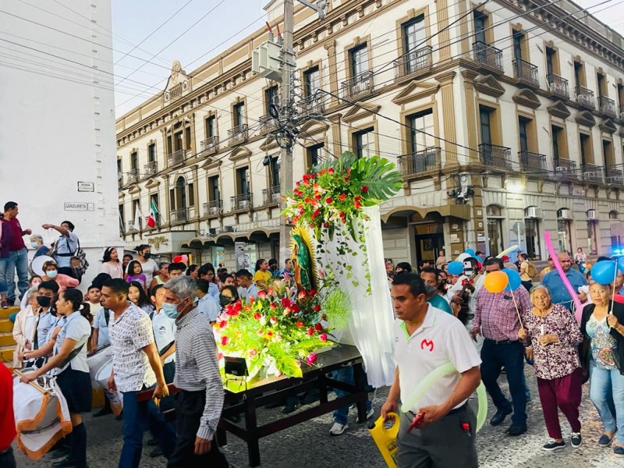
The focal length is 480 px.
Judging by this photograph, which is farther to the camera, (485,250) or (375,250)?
(485,250)

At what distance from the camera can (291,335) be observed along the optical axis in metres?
4.85

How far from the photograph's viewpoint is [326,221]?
557cm

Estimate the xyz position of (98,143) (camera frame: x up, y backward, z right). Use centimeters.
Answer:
(228, -1210, -540)

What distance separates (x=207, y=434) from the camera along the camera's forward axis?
330cm

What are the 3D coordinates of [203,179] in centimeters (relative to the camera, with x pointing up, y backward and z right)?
(321, -2831, -644)

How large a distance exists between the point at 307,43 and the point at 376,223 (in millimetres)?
18793

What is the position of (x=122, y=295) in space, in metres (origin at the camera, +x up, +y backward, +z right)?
(-0.52, -4.05, -1.60)

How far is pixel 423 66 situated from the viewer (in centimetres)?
1783

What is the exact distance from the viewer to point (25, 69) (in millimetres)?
11188

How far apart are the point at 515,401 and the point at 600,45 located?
88.7 ft

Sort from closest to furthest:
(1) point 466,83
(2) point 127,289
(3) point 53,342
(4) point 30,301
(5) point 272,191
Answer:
(2) point 127,289 < (3) point 53,342 < (4) point 30,301 < (1) point 466,83 < (5) point 272,191

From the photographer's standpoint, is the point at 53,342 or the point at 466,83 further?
the point at 466,83

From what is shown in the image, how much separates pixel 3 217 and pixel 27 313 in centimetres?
435

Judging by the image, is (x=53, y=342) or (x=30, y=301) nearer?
(x=53, y=342)

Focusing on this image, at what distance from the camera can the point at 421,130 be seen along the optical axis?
60.1 ft

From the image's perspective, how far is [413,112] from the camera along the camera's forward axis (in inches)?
720

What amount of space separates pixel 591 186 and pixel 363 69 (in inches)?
514

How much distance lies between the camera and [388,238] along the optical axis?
19578mm

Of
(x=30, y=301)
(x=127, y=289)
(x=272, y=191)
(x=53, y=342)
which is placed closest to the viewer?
(x=127, y=289)

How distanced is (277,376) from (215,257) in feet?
78.5

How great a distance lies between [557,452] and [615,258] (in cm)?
218

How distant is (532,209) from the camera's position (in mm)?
19531
